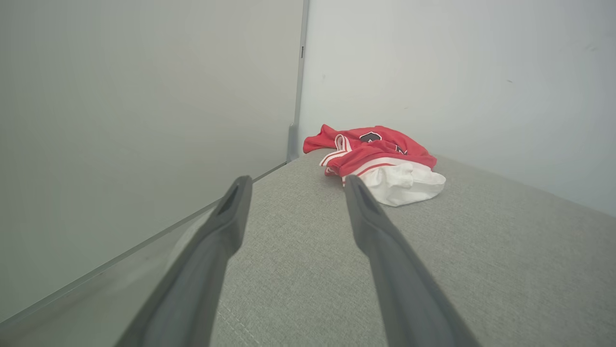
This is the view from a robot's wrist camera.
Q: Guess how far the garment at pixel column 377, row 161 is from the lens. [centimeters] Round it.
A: 36 centimeters
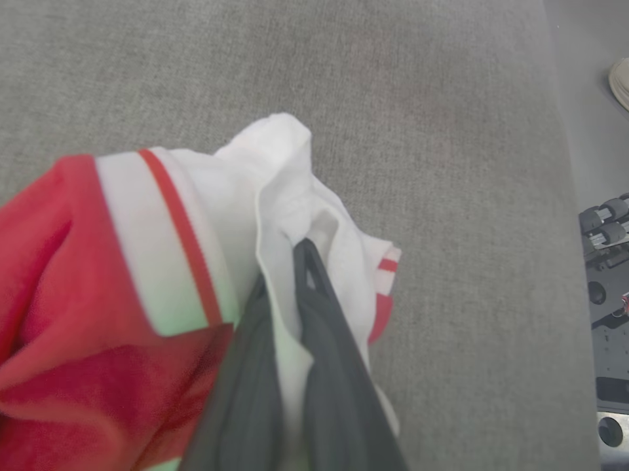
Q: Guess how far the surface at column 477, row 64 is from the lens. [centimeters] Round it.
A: 16 centimeters
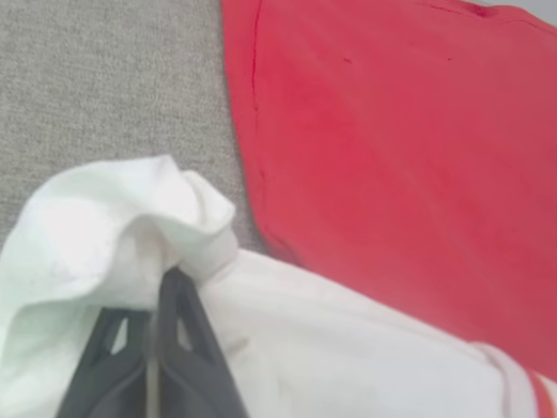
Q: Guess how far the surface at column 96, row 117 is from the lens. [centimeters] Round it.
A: 15 centimeters
